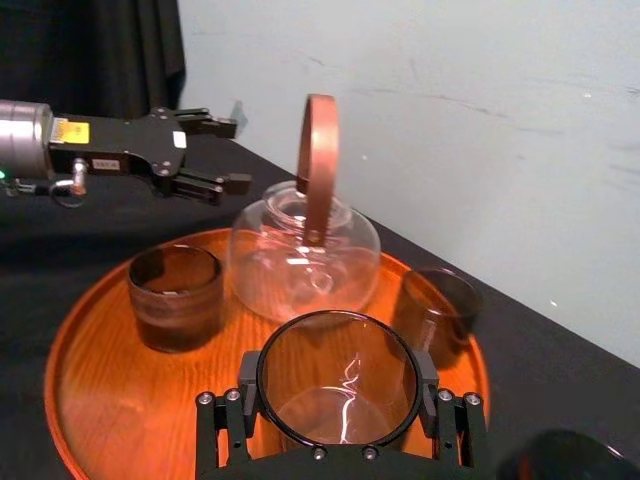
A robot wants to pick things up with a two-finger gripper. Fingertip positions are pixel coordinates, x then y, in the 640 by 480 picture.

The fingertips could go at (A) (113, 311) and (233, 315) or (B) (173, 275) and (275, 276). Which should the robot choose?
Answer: A

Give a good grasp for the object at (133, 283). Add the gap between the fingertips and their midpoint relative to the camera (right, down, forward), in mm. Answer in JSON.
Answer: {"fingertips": [[116, 305], [236, 292]], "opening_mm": 90, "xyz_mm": [-114, 42, 311]}

